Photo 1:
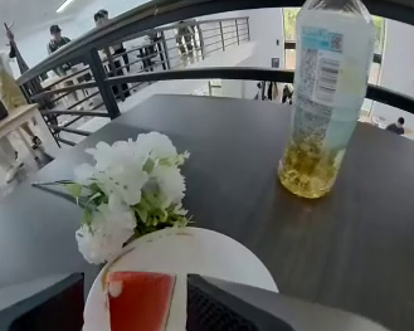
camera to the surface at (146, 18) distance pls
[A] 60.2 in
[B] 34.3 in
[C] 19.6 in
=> [C] 19.6 in
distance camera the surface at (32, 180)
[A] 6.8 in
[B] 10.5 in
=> [B] 10.5 in
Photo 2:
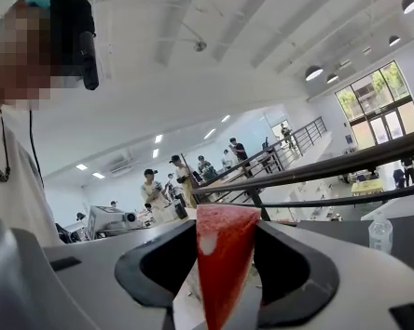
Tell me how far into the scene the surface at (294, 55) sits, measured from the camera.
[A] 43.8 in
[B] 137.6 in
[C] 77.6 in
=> [B] 137.6 in
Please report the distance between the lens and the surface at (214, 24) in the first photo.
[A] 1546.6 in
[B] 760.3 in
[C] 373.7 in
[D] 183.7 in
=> [D] 183.7 in
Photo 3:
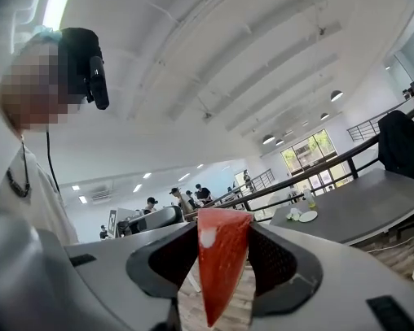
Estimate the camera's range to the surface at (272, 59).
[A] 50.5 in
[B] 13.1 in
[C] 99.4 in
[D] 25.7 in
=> [C] 99.4 in
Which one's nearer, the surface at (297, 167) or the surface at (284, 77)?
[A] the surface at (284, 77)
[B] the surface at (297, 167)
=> [A] the surface at (284, 77)
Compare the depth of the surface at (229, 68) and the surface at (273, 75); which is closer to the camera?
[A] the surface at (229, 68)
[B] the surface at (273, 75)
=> [A] the surface at (229, 68)
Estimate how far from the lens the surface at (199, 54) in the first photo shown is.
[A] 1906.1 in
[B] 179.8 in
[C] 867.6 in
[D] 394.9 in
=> [B] 179.8 in
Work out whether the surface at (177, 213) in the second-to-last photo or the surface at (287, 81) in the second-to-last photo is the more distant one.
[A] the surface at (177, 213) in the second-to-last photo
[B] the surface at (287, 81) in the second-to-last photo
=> [B] the surface at (287, 81) in the second-to-last photo
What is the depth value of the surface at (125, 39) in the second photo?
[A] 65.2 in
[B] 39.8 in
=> [A] 65.2 in
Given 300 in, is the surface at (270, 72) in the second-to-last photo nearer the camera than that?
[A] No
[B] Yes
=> [B] Yes
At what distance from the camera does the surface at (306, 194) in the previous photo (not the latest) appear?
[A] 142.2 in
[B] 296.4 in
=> [A] 142.2 in
